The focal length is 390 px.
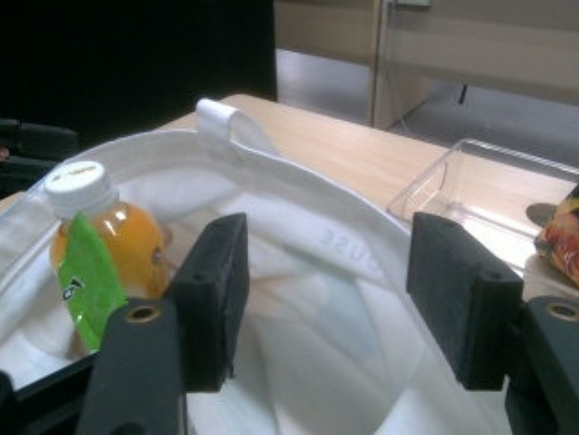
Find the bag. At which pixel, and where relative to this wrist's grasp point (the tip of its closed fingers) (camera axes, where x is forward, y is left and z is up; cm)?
(319, 238), offset (13.3, -0.8, -0.6)

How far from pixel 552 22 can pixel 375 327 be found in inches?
55.96

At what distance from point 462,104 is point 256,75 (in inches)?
47.33

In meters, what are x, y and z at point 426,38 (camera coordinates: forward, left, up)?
(1.481, -0.519, 0.677)

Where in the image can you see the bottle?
(105, 225)

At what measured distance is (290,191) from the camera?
0.235 metres

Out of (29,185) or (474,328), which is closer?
(474,328)

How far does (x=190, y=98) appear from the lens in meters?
1.543

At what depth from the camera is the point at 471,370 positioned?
0.074m

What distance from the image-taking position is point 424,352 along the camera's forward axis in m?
0.199

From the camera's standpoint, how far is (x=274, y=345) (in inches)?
11.65

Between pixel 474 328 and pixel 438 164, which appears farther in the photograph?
pixel 438 164

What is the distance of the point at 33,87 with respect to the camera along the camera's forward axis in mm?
1141

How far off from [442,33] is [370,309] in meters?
1.495

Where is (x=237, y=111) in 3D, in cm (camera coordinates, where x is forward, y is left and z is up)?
(21.4, 2.8, 5.7)

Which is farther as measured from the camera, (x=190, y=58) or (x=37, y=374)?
(x=190, y=58)

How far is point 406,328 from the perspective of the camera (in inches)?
8.48

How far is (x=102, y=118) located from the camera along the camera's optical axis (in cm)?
132.3

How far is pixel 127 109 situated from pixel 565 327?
150.1 cm
